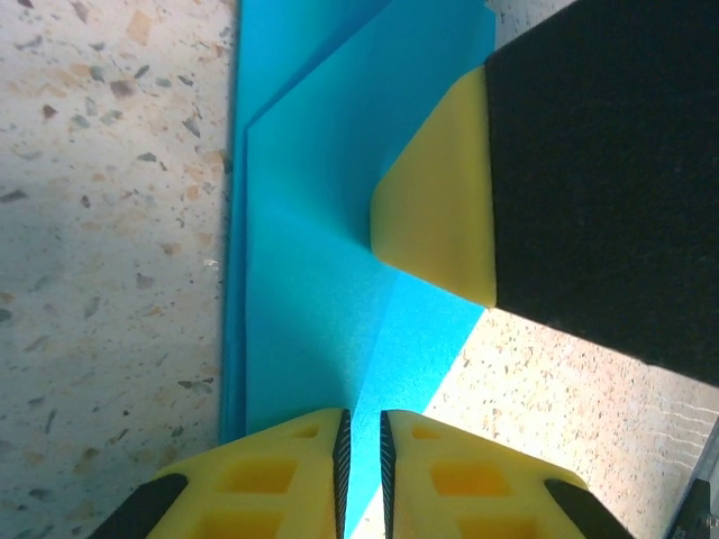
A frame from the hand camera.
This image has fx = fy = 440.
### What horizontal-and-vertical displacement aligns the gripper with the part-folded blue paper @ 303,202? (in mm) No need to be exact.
Left by 14 mm / up by 42 mm.

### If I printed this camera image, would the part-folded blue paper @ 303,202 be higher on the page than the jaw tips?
Yes.

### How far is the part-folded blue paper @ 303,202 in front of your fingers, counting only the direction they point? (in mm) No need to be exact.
Approximately 26 mm.

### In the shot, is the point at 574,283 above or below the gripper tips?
Above.

